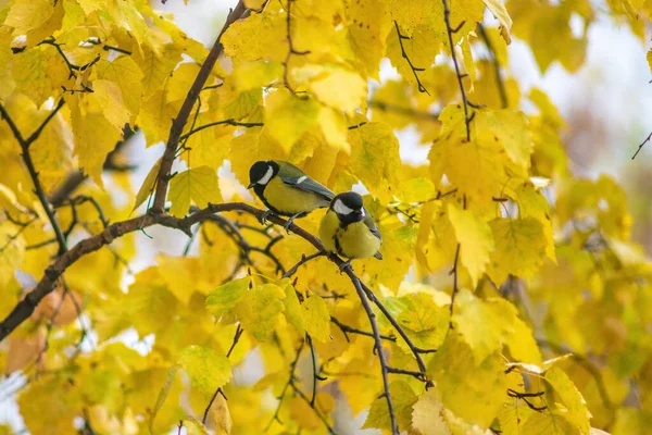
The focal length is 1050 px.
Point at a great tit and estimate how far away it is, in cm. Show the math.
Location: (287, 189)
Edges: (249, 173), (327, 206)
Size in pixels = sqrt((327 - 249)^2 + (206 - 173)^2) = 85 px
Real size: about 10.1 cm
Depth = focal length * real size / size in pixels = 1050 * 10.1 / 85 = 124.8 cm
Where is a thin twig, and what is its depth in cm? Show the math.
Location: (220, 388)
Edges: (204, 423), (240, 326)
Size in pixels = sqrt((240 - 204)^2 + (423 - 326)^2) = 103 px
Real size: about 9.8 cm
Depth = focal length * real size / size in pixels = 1050 * 9.8 / 103 = 99.9 cm
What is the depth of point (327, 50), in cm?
83.6
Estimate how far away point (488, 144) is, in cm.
90.0
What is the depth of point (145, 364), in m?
1.428
